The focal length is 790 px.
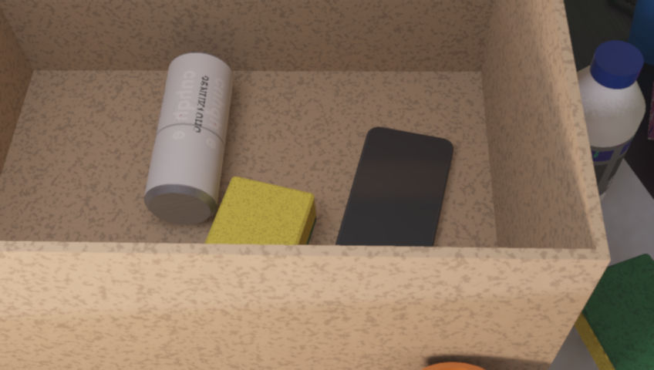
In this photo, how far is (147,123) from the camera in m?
0.65

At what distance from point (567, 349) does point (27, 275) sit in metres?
0.36

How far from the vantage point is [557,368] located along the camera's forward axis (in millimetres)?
531

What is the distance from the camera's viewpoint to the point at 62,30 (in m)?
0.65

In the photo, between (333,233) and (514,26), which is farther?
(333,233)

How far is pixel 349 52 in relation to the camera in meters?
0.66

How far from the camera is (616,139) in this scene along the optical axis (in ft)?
1.71

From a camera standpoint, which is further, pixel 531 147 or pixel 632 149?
pixel 632 149

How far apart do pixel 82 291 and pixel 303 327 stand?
11.0 cm

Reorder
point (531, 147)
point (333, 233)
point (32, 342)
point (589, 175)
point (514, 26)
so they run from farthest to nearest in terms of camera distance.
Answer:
point (333, 233) > point (514, 26) > point (531, 147) > point (32, 342) > point (589, 175)

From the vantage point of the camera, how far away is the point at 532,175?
461 mm

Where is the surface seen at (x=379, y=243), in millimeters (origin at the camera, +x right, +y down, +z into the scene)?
(38, 43, 575)

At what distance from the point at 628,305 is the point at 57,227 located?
41.8 cm

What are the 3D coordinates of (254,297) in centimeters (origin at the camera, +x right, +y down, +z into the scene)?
(-3.4, 5.3, 37.3)

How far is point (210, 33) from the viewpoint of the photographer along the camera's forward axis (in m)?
0.65

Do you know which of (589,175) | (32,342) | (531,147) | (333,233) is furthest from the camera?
(333,233)

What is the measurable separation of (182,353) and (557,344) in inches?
8.01

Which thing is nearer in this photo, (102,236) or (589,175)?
(589,175)

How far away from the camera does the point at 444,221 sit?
0.59 metres

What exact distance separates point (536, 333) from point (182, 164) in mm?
283

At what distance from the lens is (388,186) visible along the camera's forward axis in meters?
0.60

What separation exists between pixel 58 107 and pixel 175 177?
173 mm

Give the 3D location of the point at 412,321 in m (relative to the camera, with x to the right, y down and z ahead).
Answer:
(0.042, 0.068, 0.390)
